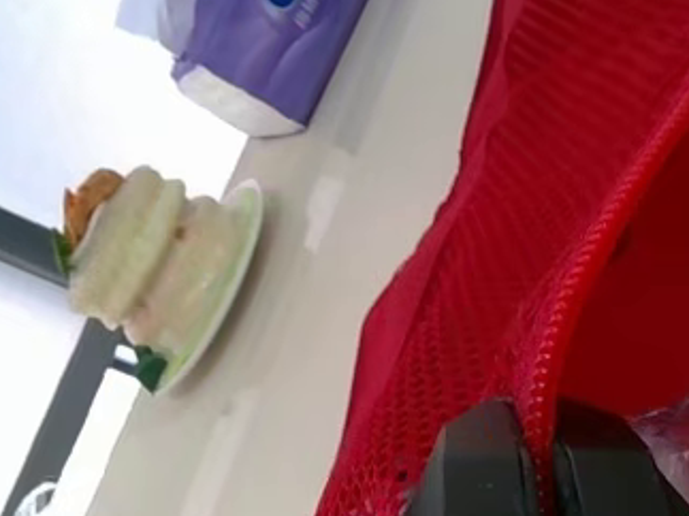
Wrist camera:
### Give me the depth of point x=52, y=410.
around 26.5 inches

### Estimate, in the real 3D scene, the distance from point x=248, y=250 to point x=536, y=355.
around 12.8 inches

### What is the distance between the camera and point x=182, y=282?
around 16.0 inches

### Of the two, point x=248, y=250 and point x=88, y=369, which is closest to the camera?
point x=248, y=250

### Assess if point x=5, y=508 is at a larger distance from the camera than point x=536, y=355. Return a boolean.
true

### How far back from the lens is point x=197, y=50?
around 17.4 inches

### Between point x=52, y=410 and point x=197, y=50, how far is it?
around 14.0 inches

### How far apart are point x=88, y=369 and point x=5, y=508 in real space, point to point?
around 4.7 inches

